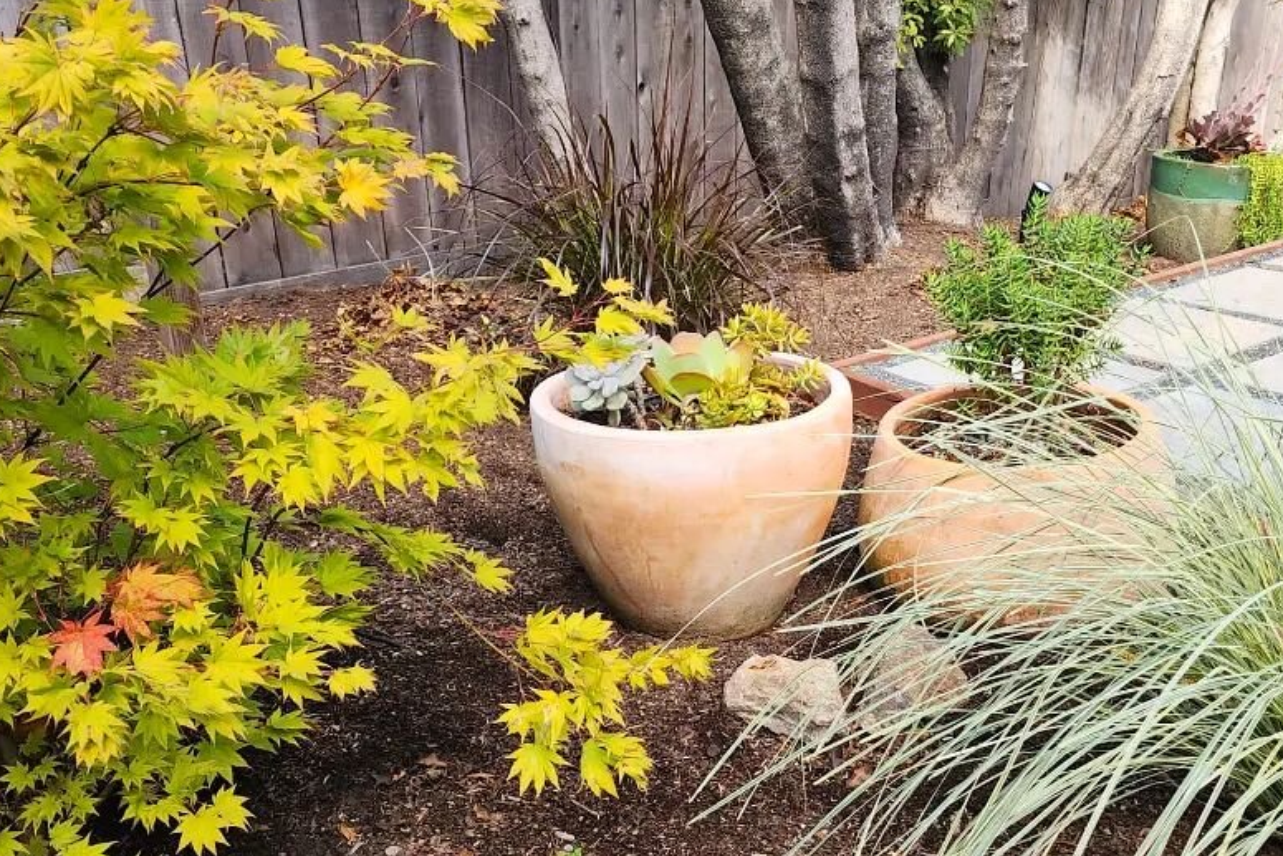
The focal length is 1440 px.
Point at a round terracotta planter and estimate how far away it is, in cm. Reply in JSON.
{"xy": [694, 510], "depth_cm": 212.8}
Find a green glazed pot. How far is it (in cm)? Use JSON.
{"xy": [1194, 206], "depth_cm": 462.1}
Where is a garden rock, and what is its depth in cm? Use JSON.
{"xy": [787, 692], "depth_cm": 191.7}
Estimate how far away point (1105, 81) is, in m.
5.63
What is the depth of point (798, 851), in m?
1.84
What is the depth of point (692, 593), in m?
2.23
